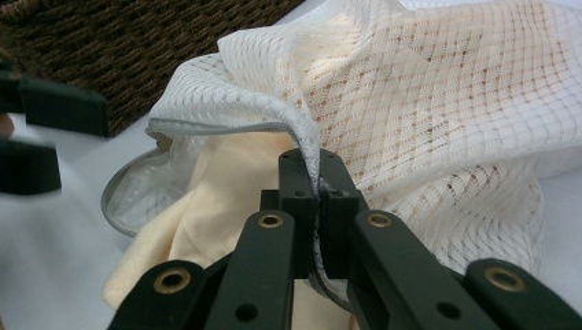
The distance between the camera and the surface at (157, 63) comes out to 0.297 metres.
From the viewpoint of this photo, the surface at (400, 83) is 0.155 metres away.
The distance from the camera to the surface at (286, 311) is 0.048 metres.
